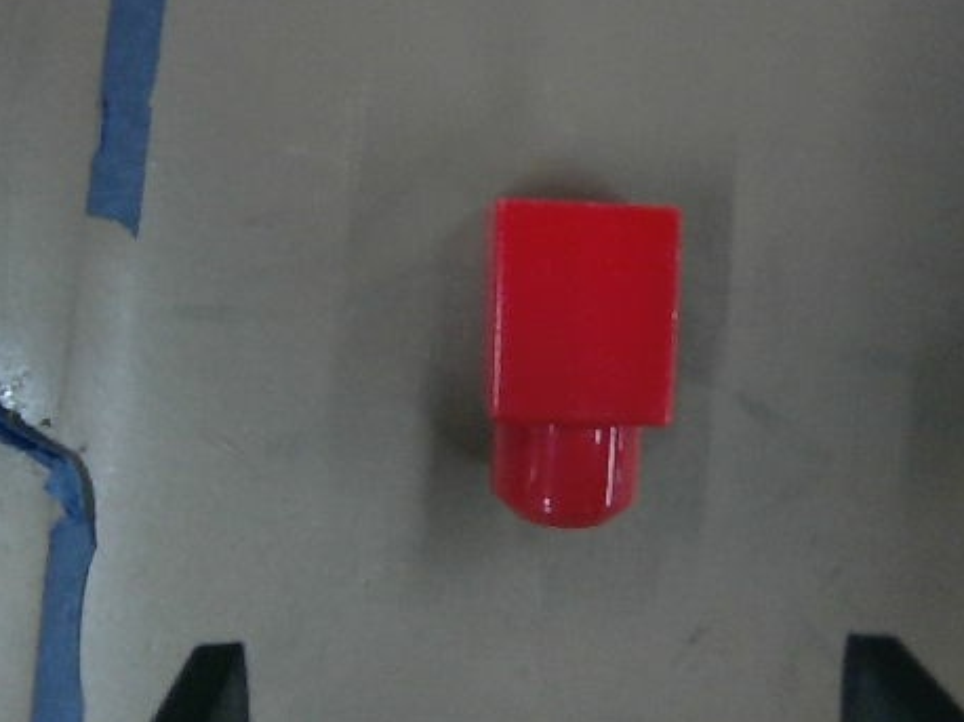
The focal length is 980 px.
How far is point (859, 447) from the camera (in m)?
0.20
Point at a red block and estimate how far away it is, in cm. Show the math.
Position in the image: (581, 331)
Endpoints: (575, 524), (588, 202)
Span in pixels = sqrt((588 - 575)^2 + (524 - 202)^2) = 322 px
Actual span ≈ 5.6 cm
Distance = focal length * actual span / span in pixels = 980 * 5.6 / 322 = 17.0 cm
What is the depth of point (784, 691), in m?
0.20
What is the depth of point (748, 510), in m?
0.20
